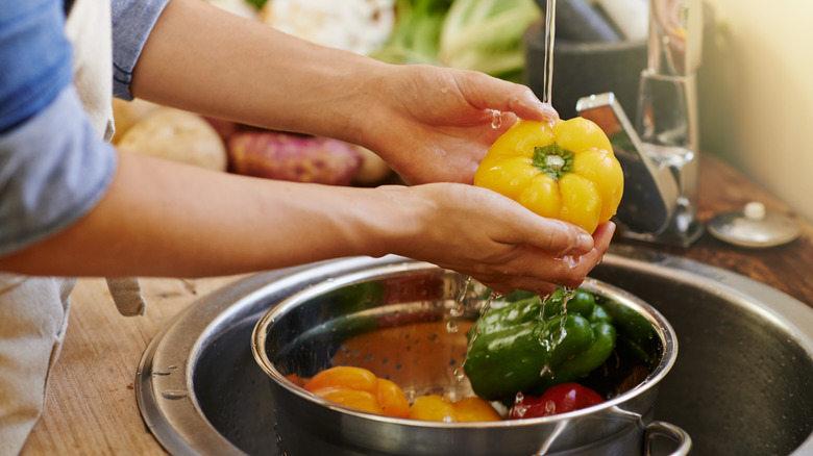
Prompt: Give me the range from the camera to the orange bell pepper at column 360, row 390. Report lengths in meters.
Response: about 0.736 meters

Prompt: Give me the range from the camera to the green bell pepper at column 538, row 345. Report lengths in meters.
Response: about 0.737 meters

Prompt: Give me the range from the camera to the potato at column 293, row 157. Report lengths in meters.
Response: about 1.048 meters

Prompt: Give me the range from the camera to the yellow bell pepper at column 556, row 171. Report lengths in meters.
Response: about 0.716 meters

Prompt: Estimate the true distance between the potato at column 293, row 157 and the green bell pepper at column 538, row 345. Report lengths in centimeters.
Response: about 38.2 centimeters

